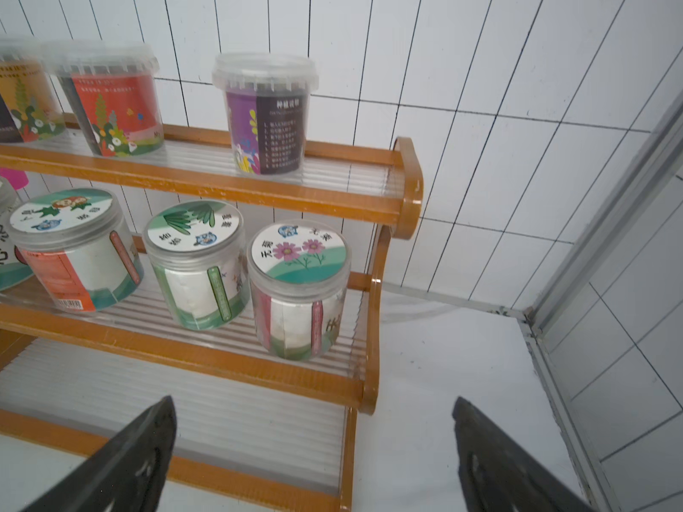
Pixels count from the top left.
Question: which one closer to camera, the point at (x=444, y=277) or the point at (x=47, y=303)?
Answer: point at (x=47, y=303)

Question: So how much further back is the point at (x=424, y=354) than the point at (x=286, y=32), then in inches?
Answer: 2.6

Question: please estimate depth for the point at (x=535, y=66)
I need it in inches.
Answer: 14.8

